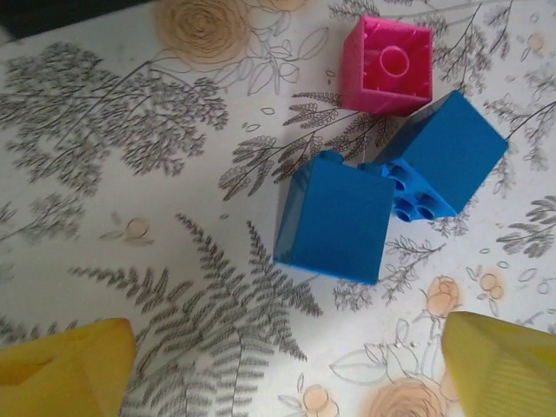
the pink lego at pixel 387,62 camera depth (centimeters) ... 14
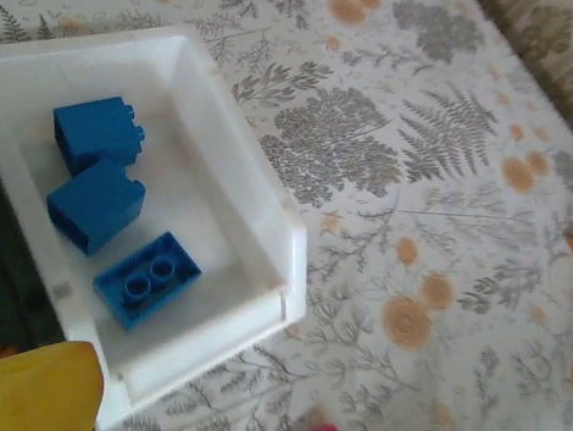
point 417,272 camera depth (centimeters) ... 37
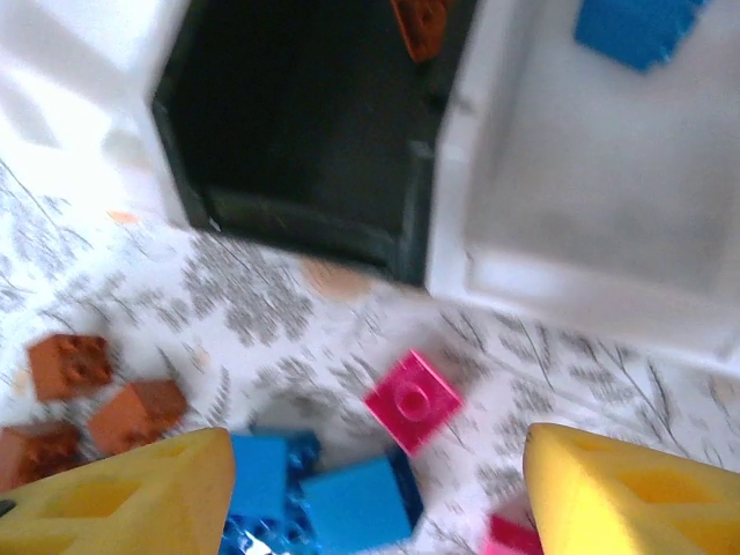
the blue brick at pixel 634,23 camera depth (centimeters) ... 18
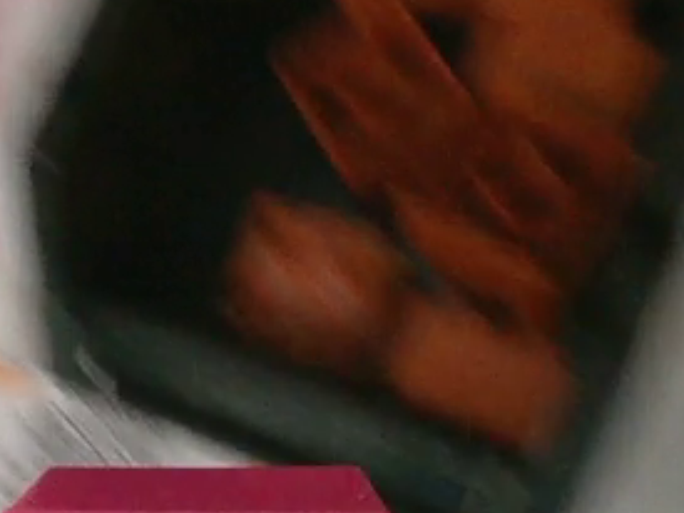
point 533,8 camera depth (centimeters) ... 22
